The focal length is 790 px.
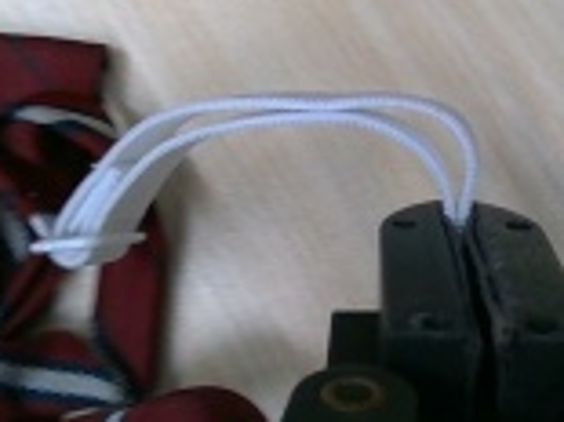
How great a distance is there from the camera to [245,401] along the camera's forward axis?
0.126 meters

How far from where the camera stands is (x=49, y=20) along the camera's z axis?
0.141 meters

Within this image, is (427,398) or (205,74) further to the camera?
(205,74)

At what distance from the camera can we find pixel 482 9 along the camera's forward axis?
0.427 ft

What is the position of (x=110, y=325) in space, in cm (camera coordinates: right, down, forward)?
(-2.8, 2.0, 13.9)

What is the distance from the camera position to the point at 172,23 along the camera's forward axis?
0.138 meters

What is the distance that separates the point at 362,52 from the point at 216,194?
0.114 ft

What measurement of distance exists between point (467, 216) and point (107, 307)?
0.063 m

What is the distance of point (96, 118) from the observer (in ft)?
0.452

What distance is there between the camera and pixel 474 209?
0.384 feet

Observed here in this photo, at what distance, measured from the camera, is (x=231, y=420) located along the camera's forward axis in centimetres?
12.4

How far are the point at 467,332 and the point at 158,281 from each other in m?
0.073

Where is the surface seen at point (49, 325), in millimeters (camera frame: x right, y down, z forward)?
(-40, 20, 142)

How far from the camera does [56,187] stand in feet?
0.455

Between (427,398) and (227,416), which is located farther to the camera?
(227,416)

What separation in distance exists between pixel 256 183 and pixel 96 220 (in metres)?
0.027

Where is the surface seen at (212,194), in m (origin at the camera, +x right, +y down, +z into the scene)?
(-0.011, -0.003, 0.139)

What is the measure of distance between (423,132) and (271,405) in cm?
5.5

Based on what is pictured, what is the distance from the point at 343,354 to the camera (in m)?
0.085

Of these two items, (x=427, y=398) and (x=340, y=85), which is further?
(x=340, y=85)
